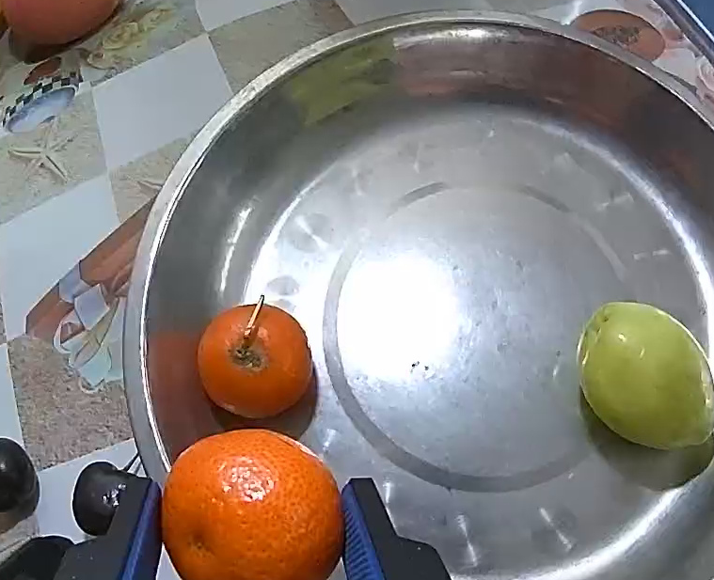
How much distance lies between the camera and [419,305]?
20.2 centimetres

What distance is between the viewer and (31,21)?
10.11 inches

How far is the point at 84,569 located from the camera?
7.6cm

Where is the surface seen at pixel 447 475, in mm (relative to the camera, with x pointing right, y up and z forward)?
(31, -59, 179)

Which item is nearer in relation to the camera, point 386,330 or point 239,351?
point 239,351

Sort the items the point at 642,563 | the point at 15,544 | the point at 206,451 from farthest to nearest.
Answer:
the point at 15,544 → the point at 642,563 → the point at 206,451

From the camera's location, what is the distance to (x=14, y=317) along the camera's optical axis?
0.220m

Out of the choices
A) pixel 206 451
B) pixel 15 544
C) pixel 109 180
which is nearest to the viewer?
pixel 206 451

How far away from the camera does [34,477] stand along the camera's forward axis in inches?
7.27

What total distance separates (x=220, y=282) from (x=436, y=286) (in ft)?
0.252

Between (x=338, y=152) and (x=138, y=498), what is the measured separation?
0.160 meters

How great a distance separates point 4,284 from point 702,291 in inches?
11.45

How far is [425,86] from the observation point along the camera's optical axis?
0.223 m

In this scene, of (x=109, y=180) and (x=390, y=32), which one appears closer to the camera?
(x=390, y=32)

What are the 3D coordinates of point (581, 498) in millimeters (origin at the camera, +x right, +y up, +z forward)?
(76, -65, 171)

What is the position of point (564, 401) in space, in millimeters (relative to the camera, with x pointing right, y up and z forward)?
(71, -36, 184)

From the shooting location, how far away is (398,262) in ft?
0.685

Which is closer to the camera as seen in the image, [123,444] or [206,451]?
[206,451]

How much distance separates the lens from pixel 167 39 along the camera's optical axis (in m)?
0.271

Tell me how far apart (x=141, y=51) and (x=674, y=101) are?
0.822ft

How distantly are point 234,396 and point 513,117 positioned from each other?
0.154 m

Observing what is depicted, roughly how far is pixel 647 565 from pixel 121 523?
156 millimetres

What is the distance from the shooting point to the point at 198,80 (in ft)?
0.837
